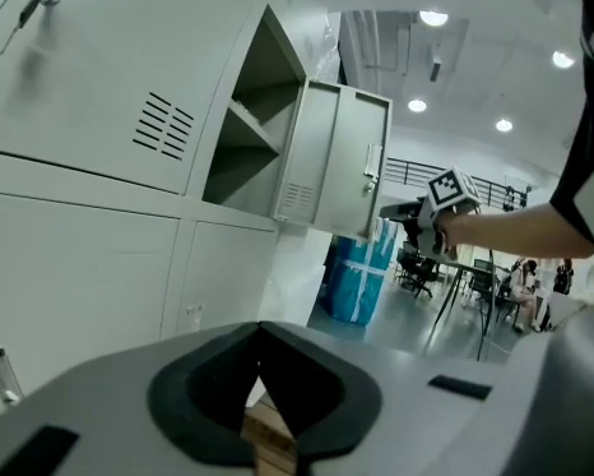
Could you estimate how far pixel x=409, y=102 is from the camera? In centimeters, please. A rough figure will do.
472 cm or so.
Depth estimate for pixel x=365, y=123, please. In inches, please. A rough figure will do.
Approximately 19 in.
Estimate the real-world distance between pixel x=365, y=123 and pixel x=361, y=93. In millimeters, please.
Approximately 93 mm.
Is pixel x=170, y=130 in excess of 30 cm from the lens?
no
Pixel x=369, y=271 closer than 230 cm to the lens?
yes
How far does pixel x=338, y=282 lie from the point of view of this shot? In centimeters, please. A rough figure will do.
Estimated at 161 cm.
